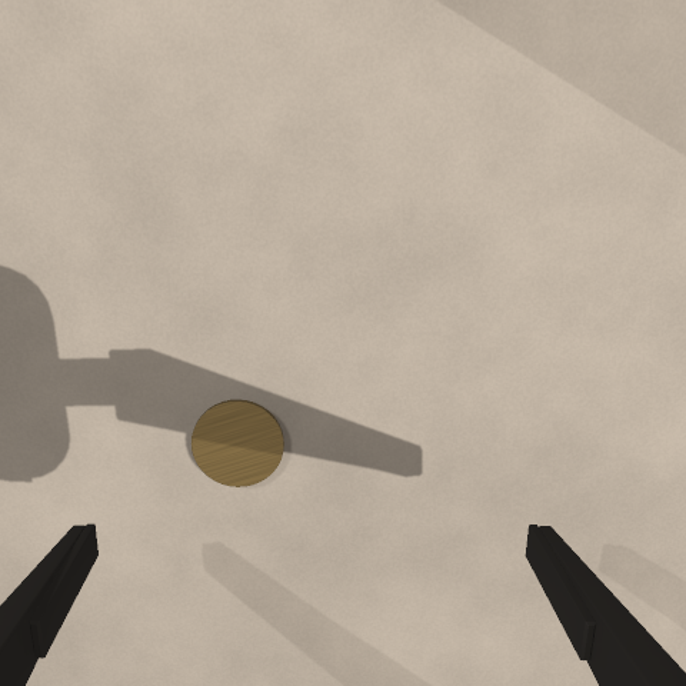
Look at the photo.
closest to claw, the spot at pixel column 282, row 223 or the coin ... The coin.
